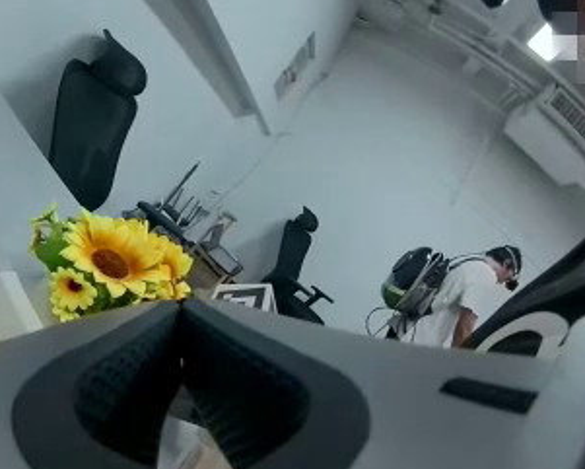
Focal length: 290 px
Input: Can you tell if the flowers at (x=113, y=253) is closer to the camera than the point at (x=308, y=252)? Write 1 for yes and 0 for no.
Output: 1
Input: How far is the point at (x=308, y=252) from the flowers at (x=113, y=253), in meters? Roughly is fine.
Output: 2.54m.
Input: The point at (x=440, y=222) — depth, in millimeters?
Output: 2736mm.
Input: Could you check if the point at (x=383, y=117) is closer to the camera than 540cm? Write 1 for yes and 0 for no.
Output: 1
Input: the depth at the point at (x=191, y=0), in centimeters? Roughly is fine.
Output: 89cm.
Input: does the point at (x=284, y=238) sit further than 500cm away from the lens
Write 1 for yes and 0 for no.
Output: 0
